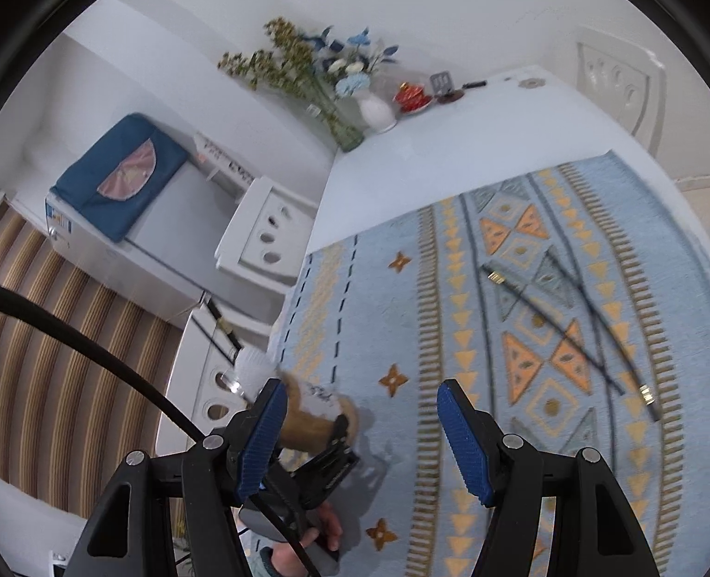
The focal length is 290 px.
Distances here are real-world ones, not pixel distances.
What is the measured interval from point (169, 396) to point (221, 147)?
789mm

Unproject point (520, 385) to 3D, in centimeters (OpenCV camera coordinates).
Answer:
(17.0, 9.7, 24.5)

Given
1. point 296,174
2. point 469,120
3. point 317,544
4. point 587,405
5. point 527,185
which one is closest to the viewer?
point 587,405

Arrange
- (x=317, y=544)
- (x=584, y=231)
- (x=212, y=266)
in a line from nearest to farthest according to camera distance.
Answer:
(x=317, y=544), (x=584, y=231), (x=212, y=266)

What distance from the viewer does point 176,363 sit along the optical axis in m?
0.451

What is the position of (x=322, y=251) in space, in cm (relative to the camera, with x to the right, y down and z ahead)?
(-7.0, -8.0, 62.1)

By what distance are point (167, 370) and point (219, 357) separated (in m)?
1.117

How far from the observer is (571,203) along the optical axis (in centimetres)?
30.7

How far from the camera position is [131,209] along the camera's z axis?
76.6cm

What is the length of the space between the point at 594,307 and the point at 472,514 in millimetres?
251

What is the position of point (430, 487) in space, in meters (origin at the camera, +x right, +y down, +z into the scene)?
(0.080, 0.209, 0.240)

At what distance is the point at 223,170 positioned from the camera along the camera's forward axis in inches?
33.08

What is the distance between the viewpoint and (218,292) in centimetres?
104.2

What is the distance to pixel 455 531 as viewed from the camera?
0.638 ft

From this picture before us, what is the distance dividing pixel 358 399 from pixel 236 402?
0.296 m

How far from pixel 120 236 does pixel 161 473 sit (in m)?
1.026

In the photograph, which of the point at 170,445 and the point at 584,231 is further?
the point at 170,445

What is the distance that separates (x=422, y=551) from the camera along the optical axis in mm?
196

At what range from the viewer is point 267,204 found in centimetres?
77.4

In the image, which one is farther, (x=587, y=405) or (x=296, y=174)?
(x=296, y=174)

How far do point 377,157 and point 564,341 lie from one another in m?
0.655

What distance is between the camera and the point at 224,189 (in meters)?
1.142

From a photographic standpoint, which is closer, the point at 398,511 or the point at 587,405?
the point at 587,405
